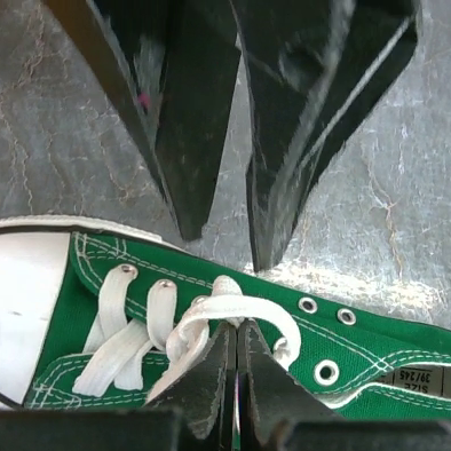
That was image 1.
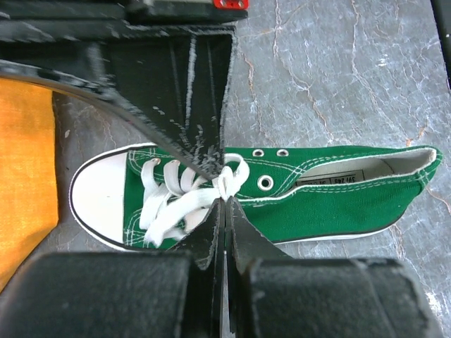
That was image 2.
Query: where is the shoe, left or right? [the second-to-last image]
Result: left
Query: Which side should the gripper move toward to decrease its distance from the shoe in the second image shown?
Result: left
